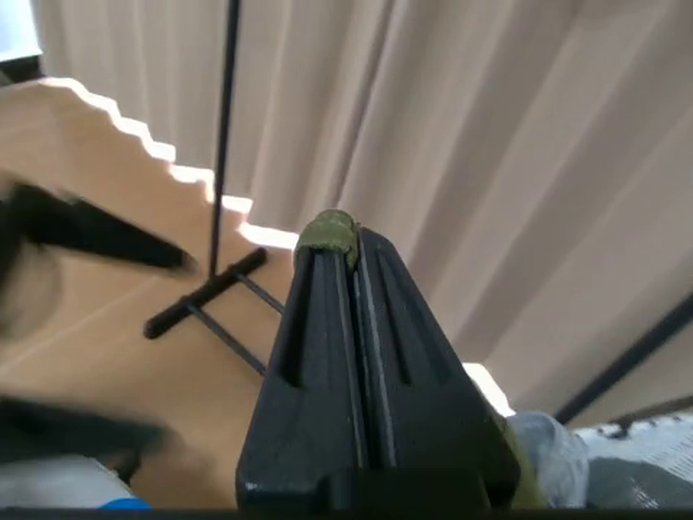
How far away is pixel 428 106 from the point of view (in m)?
0.85

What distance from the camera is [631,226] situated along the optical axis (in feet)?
2.51

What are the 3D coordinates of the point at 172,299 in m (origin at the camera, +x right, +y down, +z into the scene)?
(-0.406, 0.094, 1.078)

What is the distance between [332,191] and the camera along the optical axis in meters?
1.08

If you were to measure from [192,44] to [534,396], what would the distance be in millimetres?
1108

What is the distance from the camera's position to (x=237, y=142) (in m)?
1.16

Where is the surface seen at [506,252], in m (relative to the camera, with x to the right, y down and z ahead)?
(0.303, -0.014, 0.928)

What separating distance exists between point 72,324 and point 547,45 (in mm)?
1029

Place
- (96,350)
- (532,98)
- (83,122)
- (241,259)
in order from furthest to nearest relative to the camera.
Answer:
(83,122)
(241,259)
(96,350)
(532,98)

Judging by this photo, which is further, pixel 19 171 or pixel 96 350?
pixel 19 171

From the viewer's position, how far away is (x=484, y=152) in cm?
82.5

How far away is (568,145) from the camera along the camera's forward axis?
76.8 centimetres

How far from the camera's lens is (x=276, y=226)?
4.066 ft

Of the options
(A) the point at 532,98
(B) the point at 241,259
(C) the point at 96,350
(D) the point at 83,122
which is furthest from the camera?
(D) the point at 83,122

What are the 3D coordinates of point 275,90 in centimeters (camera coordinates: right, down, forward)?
(-15.2, -36.0, 99.8)

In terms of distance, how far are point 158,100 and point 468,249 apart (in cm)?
90.7

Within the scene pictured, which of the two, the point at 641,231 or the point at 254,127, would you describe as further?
the point at 254,127

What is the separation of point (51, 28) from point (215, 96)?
0.65m

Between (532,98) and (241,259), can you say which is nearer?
(532,98)

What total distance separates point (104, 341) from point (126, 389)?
12.7cm

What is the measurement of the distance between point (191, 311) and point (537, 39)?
844 mm

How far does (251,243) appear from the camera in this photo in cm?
125.0

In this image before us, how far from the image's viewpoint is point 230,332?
3.434ft
